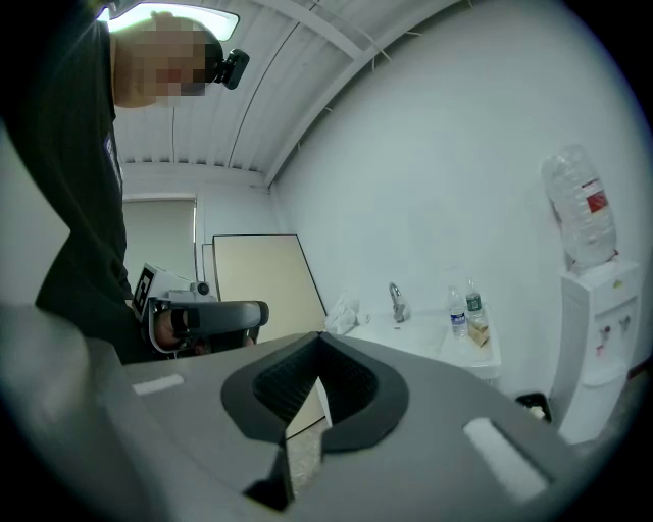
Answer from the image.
[request] How much greater is the camera distance to the spot at pixel (293, 246) than to the spot at pixel (341, 221)? Measure in cm.
[reply] From the viewpoint, the spot at pixel (293, 246) is farther than the spot at pixel (341, 221) by approximately 42 centimeters.
[request] is the camera less than 83 centimeters away from the spot at pixel (215, 239)
[reply] no
[request] From this vantage point, how far off is the spot at pixel (209, 226)? Measure in cm.
[reply] The depth of the spot at pixel (209, 226) is 155 centimeters.
[request] What's the camera's distance to the spot at pixel (347, 299)? Measure in cm.
[reply] The distance from the camera to the spot at pixel (347, 299) is 117 centimeters.
[request] If I'm looking through this camera, how far away is the spot at pixel (330, 146)? Measure in cm.
[reply] The spot at pixel (330, 146) has a depth from the camera of 136 centimeters.
[request] What's the camera depth reading for the spot at pixel (427, 351)? Measure in cm.
[reply] Relative to the camera, the spot at pixel (427, 351) sits at a depth of 65 centimeters.
